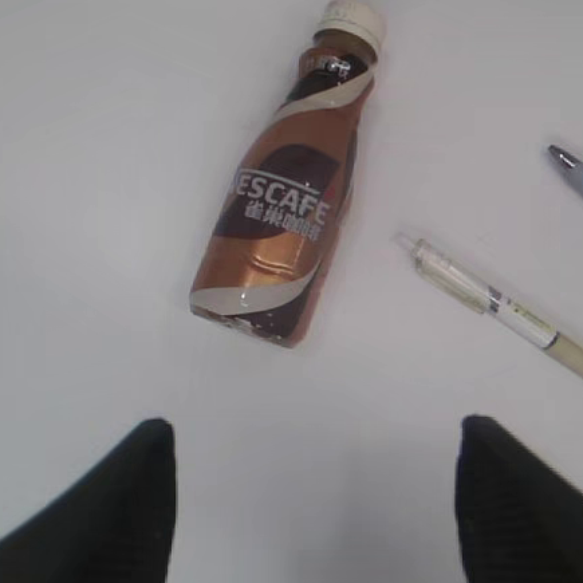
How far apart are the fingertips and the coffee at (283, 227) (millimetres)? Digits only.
181

